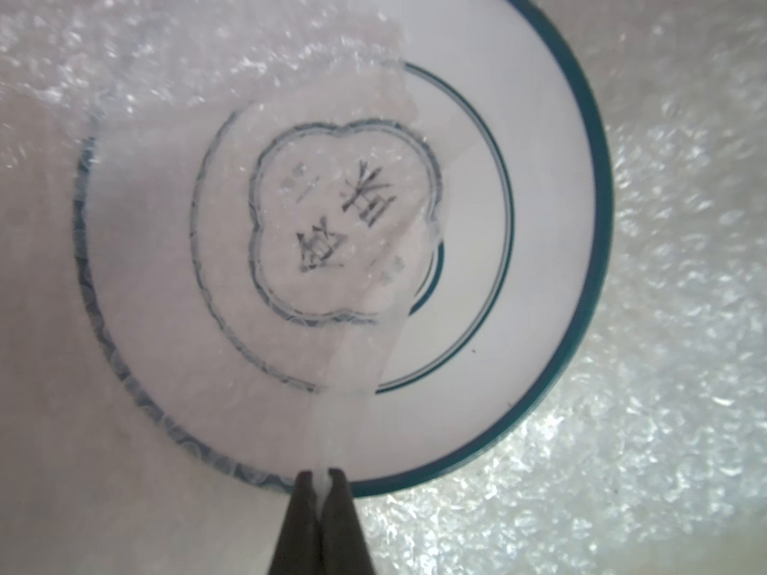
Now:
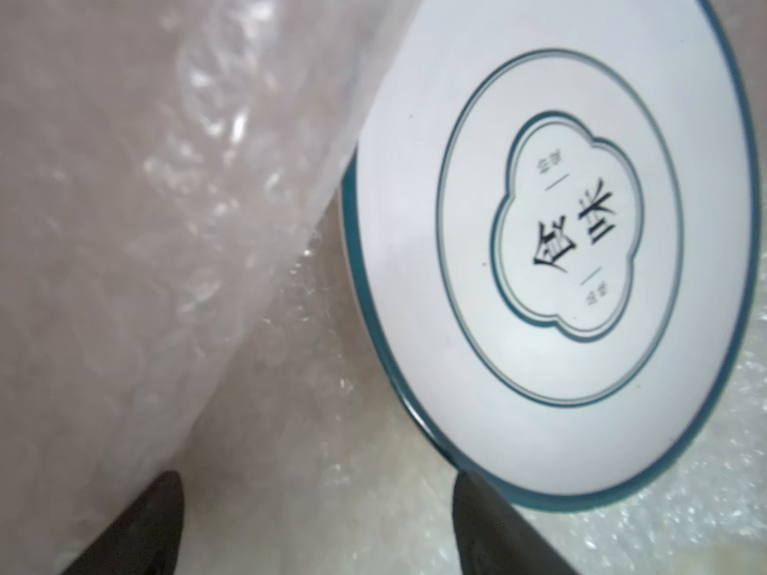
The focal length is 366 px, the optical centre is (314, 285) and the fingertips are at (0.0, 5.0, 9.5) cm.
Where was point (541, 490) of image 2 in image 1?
[360, 478]
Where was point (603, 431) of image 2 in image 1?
[433, 405]
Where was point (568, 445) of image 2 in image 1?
[388, 428]
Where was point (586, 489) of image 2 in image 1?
[408, 468]
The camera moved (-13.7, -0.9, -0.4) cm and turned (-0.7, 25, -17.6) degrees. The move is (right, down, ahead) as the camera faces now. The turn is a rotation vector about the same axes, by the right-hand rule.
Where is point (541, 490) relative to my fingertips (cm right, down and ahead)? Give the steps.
Match in image 1: (360, 478)
Lens distortion: small
Without the rotation = (360, 478) rotated by (0.7, -25, 17.6) degrees = (133, 467)
Disparity in x = 133 - 541 = -408 px
Pixels from centre = 133 - 314 = -181 px
Depth = (focal length * move right - pixels from centre * move ahead) / disparity = (366 * (-13.7) - (-181) * (-0.4)) / (-408) = (-5014.2 - 72.4) / (-408) = -5086.6 / (-408) = 12.5 cm
Right of the camera ≈ 7.7 cm
Down from the camera ≈ 6.6 cm
From the fingertips = (right, down, depth) - fingertips = (7.7, 6.6, 12.5) - (0.0, 5.0, 9.5) = (7.7, 1.6, 3.0) cm
Between the fingers? no
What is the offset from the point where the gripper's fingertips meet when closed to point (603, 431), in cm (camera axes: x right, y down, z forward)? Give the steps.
Match in image 1: (433, 405)
Lens distortion: small
Without the rotation = (433, 405) rotated by (0.7, -25, 17.6) degrees = (232, 403)
Disparity in x = 232 - 603 = -371 px
Pixels from centre = 232 - 314 = -82 px
Depth = (focal length * move right - pixels from centre * move ahead) / disparity = (366 * (-13.7) - (-82) * (-0.4)) / (-371) = (-5014.2 - 32.8) / (-371) = -5047 / (-371) = 13.6 cm
Right of the camera ≈ 10.8 cm
Down from the camera ≈ 5.1 cm
From the fingertips = (right, down, depth) - fingertips = (10.8, 5.1, 13.6) - (0.0, 5.0, 9.5) = (10.8, 0.1, 4.1) cm
Between the fingers? no
